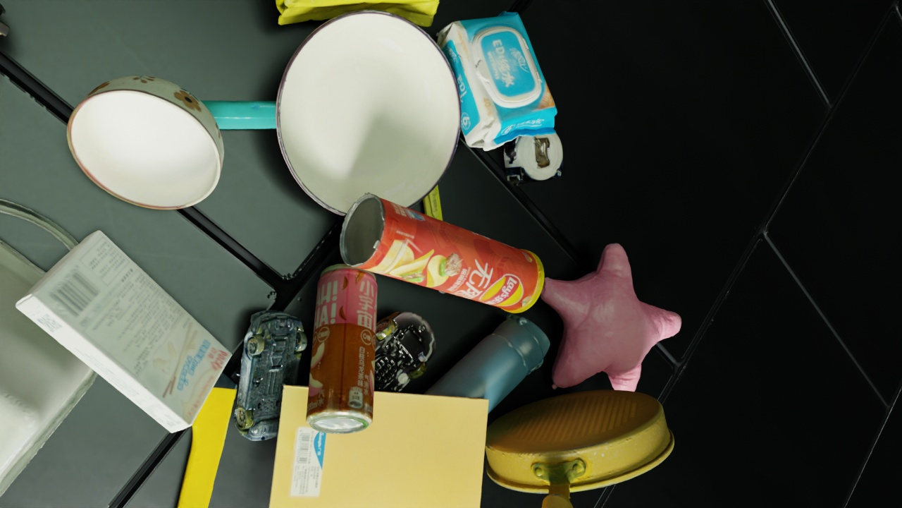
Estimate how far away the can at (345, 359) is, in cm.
59.1
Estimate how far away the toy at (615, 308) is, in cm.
77.3
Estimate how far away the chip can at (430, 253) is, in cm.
64.9
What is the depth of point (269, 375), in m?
0.58
